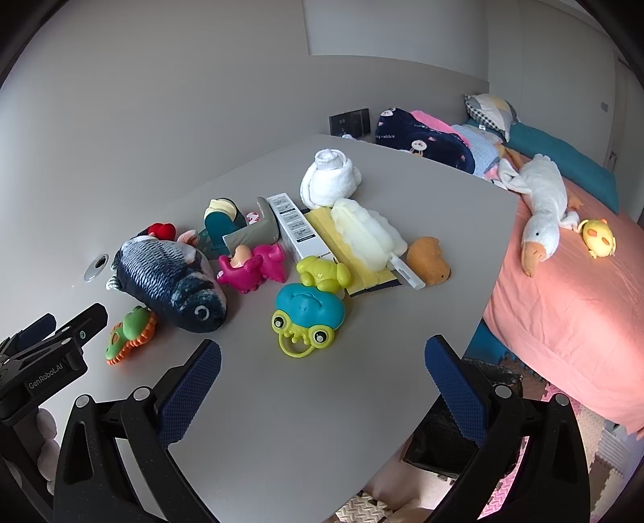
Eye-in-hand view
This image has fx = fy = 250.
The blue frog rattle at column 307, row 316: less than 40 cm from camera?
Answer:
yes
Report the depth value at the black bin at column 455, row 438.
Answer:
51.1 cm
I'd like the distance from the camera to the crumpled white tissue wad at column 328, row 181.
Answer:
26.2 cm
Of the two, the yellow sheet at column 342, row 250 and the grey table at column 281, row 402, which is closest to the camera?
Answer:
the grey table
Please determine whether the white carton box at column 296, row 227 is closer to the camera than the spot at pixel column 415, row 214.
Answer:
yes
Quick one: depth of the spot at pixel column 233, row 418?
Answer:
14.8 cm
